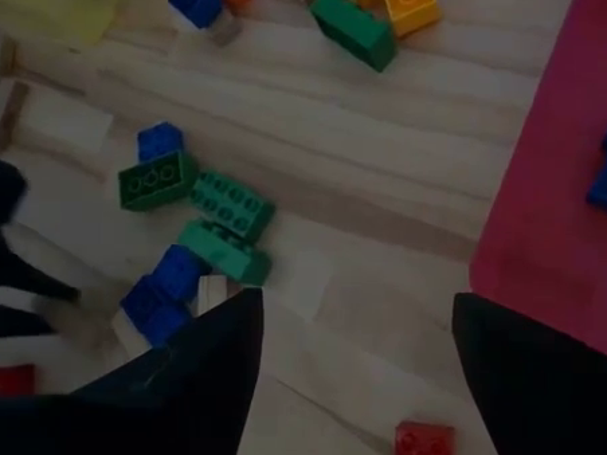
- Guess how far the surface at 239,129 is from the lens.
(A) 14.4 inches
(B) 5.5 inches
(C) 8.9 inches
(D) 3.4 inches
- (A) 14.4 inches
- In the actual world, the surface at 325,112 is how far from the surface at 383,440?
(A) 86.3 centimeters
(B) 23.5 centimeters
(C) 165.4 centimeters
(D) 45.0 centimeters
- (B) 23.5 centimeters
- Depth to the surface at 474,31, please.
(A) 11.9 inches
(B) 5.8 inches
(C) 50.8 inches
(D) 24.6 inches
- (A) 11.9 inches
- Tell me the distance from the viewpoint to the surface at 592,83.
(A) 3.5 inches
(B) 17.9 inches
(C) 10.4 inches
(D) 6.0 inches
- (C) 10.4 inches
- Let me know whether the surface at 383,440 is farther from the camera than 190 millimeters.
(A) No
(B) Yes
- (B) Yes
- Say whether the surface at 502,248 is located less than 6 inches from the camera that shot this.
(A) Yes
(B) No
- (B) No
